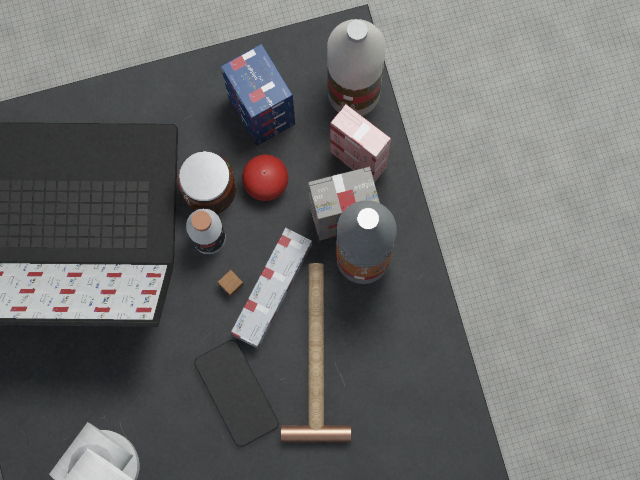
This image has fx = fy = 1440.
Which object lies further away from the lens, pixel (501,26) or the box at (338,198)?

pixel (501,26)

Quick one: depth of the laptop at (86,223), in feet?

7.7

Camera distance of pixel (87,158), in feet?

7.8

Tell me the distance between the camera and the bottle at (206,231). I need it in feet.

7.3

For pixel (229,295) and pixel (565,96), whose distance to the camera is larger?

pixel (565,96)

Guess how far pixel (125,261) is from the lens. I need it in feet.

7.7

